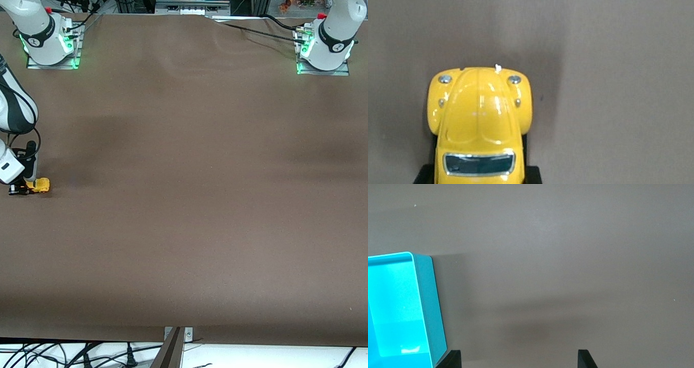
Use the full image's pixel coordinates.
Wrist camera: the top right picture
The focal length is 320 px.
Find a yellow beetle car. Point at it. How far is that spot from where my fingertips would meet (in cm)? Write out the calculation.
Where the fingertips would meet: at (482, 183), depth ≈ 16.4 cm
Yellow beetle car: at (477, 157), depth ≈ 12.4 cm
Forward = object depth - fingertip depth = 12.4 - 16.4 = -4.0 cm
Right of the fingertips ≈ 0.1 cm
Down from the fingertips ≈ -2.5 cm
Straight-line distance = √(forward² + right² + down²) = √((-4.0)² + 0.1² + (-2.5)²) = 4.7 cm
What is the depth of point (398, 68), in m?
0.154
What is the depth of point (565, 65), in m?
0.162
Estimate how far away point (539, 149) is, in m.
0.164
